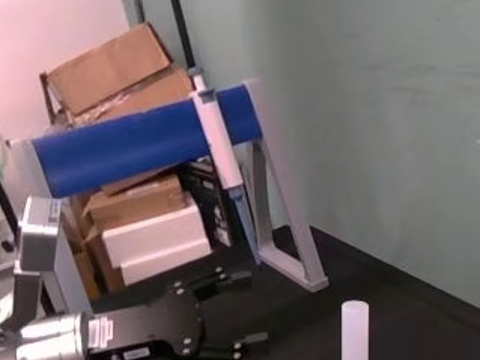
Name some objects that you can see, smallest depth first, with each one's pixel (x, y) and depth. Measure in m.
1. white plastic stand: [65, 288], 0.613 m
2. blue roll: [86, 158], 0.641 m
3. white plastic stand: [267, 152], 0.743 m
4. cardboard box: [89, 79], 1.750 m
5. cardboard box: [170, 86], 1.768 m
6. cardboard box: [140, 240], 1.786 m
7. cardboard box: [139, 270], 1.788 m
8. cardboard box: [161, 196], 1.858 m
9. cardboard box: [113, 189], 1.874 m
10. cardboard box: [112, 279], 1.876 m

